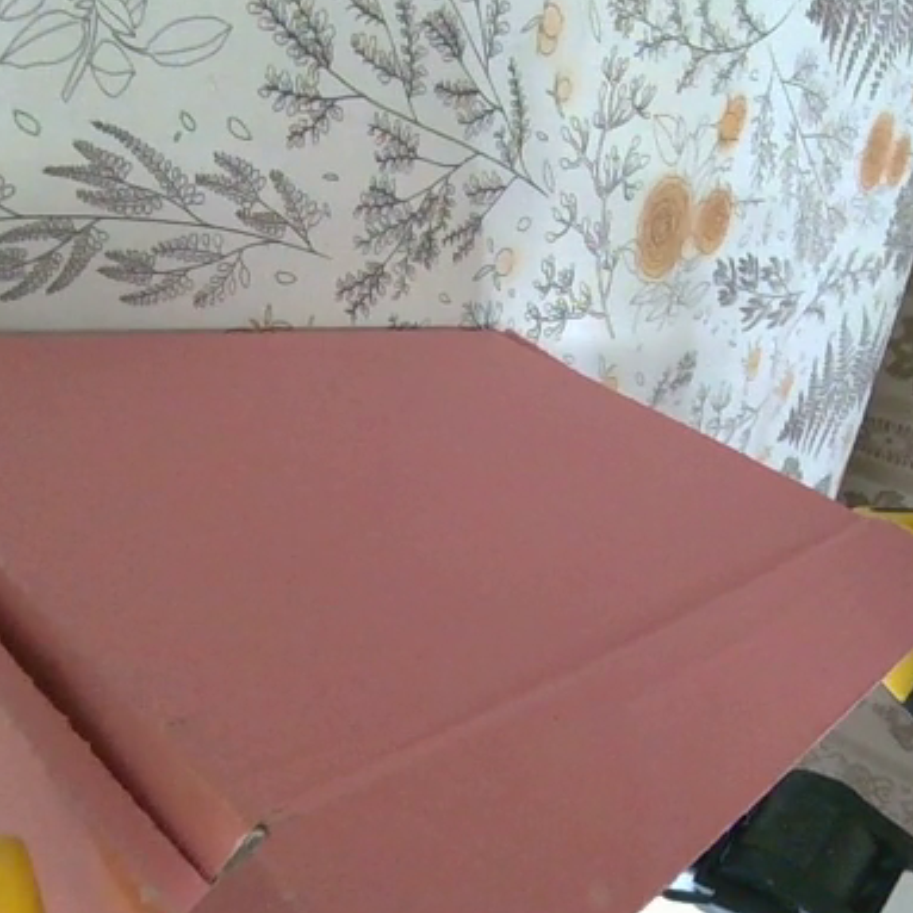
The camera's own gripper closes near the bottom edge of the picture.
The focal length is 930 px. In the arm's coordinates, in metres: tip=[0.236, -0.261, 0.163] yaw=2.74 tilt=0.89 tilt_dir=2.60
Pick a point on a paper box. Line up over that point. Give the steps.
Paper box: pixel (358, 659)
Spot straight below the gripper: (385, 795)
Offset right in the image ≈ 0.016 m, ignoring height (the point only appears left of the landing spot because of the viewpoint)
Offset up in the image ≈ -0.002 m
Image right, in the arm's axes = (cos(yaw), sin(yaw)) = (cos(2.74), sin(2.74)) = (-0.920, 0.391)
Image up, in the arm's axes = (-sin(yaw), cos(yaw)) = (-0.391, -0.920)
Move = offset right × image right + offset up × image up = 0.016 × (-0.920, 0.391) + (-0.002) × (-0.391, -0.920) = (-0.014, 0.008) m
Target = tip + move = (0.236, -0.261) + (-0.014, 0.008) = (0.222, -0.253) m
Distance to move = √((-0.014)² + 0.008²) = 0.016 m
Lined up already (within 0.02 m)? 0.016 < 0.02, so yes
